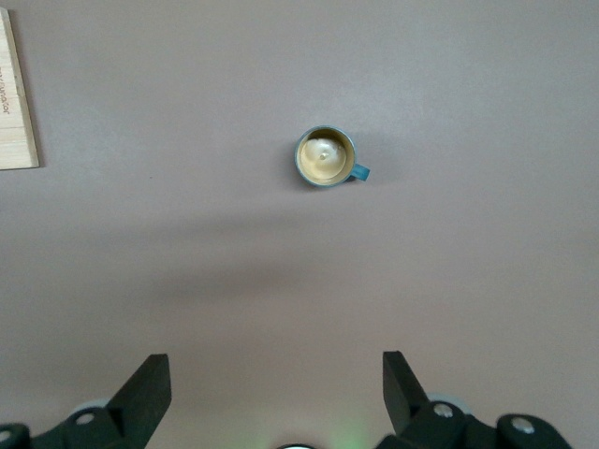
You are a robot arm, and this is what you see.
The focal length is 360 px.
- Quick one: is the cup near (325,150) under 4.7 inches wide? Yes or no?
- Yes
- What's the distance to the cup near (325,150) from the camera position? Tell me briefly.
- From where the picture was taken, the cup near (325,150) is about 23 inches away.
